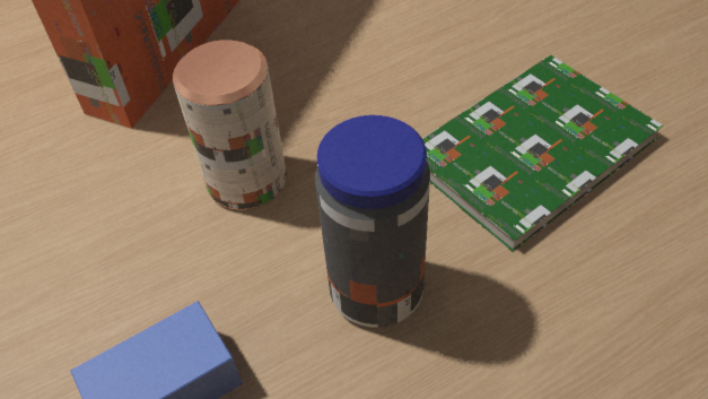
Is the book at <534, 149> farther from the camera than the jar at <374, 217>, or is it the other way around? -> book
Which is closer to the camera if you compare the spot at pixel <328, 122> and the can at <232, 122>? -> can at <232, 122>
What distance separates the box at <156, 379> from the camera in inches? -> 17.4
